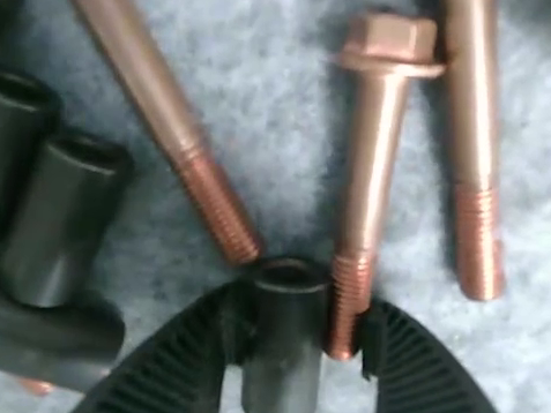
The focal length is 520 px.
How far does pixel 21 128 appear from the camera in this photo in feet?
0.310

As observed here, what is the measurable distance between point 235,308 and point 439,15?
6.8 centimetres

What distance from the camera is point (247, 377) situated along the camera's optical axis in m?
0.109

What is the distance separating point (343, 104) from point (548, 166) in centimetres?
4.0

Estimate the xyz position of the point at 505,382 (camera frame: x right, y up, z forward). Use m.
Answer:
(0.051, -0.039, 0.113)

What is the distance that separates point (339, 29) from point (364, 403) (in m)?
0.082

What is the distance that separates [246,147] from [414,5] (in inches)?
1.61

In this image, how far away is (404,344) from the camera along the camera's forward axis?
100 millimetres

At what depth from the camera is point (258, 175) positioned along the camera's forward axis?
10.6 centimetres

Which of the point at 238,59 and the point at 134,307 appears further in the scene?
the point at 134,307

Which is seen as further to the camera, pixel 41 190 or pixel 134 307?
pixel 134 307

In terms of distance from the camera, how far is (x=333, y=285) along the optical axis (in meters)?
0.109

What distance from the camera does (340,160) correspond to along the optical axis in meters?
0.104

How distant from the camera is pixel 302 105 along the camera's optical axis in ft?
0.324

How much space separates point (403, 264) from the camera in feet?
0.361

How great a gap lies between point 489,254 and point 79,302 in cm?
8.8

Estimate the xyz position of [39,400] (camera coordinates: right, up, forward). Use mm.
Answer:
(-56, -46, 128)

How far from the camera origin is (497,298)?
107 millimetres

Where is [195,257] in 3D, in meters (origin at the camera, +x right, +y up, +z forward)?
(-0.017, -0.011, 0.113)

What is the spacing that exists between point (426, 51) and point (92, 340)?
8.7 cm

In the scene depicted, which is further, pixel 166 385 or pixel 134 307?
pixel 134 307
